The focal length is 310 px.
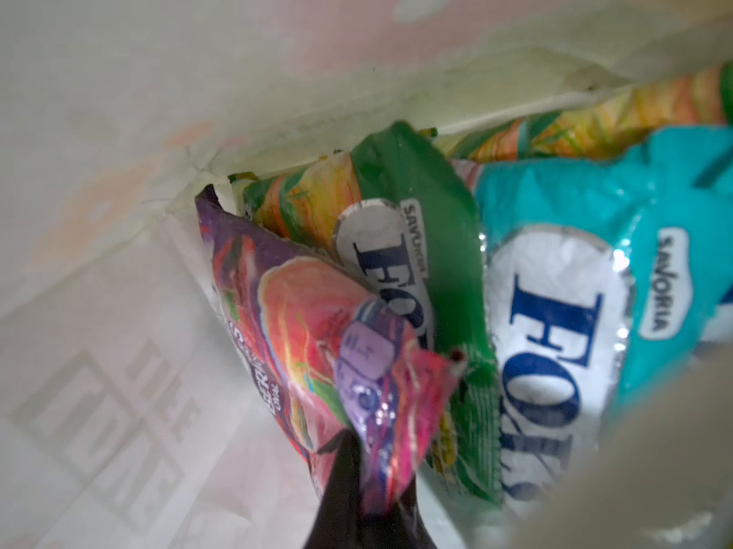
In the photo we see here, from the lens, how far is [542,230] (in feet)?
0.22

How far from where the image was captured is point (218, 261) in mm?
120

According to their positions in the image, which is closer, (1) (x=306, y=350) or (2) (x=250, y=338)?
(1) (x=306, y=350)

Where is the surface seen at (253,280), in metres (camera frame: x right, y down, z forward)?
(-0.038, 0.002, 0.102)

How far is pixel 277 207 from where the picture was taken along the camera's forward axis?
0.12 meters

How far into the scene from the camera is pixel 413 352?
0.07m

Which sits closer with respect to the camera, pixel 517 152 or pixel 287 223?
pixel 517 152

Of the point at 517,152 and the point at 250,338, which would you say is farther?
the point at 250,338

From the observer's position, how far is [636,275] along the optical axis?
63mm

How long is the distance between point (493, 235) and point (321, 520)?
6.9 centimetres

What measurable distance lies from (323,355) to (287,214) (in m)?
0.06

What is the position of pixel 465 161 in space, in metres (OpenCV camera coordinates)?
(0.026, -0.028, 0.081)

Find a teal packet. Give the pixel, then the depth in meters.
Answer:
(583, 285), 0.068 meters

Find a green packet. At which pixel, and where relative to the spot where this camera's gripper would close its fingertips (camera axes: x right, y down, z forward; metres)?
(420, 228), offset (0.018, -0.063, -0.008)

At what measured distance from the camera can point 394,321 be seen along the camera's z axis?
7.3 cm

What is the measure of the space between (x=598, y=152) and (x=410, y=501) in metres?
0.09

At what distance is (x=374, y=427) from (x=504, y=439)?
1.86 inches

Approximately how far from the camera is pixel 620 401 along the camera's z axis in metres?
0.08

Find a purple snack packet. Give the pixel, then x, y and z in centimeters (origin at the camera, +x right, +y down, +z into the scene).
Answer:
(316, 342), at (-1.3, 1.7, 8.2)

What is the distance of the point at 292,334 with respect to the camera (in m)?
0.09
